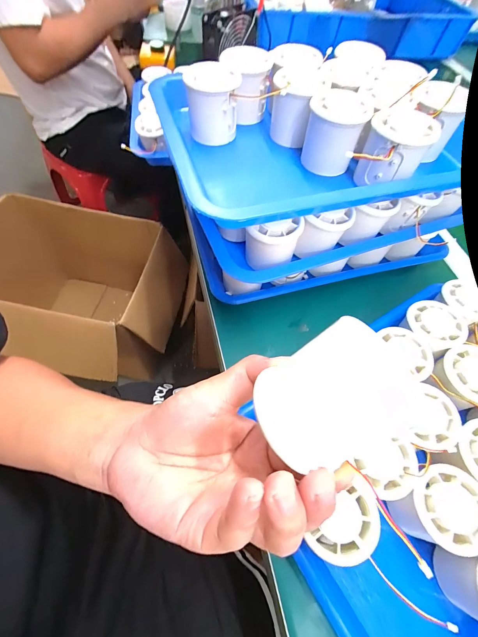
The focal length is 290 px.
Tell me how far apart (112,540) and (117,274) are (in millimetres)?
968

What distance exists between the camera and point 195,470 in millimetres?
174

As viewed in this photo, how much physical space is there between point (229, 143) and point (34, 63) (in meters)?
0.644

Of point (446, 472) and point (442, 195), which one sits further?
point (442, 195)

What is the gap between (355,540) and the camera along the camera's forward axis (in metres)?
0.203

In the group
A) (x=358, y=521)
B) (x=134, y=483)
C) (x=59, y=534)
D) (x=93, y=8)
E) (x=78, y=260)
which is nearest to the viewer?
(x=134, y=483)

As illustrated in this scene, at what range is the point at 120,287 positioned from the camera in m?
1.235

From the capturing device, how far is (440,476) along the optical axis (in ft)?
0.751

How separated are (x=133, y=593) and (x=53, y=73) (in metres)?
0.993

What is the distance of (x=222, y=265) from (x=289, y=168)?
133 mm

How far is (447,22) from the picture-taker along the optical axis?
2.549 feet

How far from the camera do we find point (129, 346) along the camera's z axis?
0.705 m

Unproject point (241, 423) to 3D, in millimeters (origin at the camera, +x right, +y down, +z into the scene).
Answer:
(2, 67, 184)

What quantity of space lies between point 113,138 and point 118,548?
0.953 meters

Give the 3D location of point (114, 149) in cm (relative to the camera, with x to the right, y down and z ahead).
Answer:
(-36.4, -49.2, 84.4)

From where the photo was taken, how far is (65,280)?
1.123 meters

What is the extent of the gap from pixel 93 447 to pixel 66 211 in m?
0.901

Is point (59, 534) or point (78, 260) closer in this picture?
point (59, 534)

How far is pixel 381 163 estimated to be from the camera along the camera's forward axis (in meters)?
0.266

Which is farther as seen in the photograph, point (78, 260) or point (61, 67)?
point (78, 260)

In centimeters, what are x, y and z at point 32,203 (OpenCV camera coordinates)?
(-61.3, -34.2, 85.9)

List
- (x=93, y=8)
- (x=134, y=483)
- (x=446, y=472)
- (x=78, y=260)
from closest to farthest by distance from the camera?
(x=134, y=483), (x=446, y=472), (x=93, y=8), (x=78, y=260)

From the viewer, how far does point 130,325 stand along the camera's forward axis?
0.703m
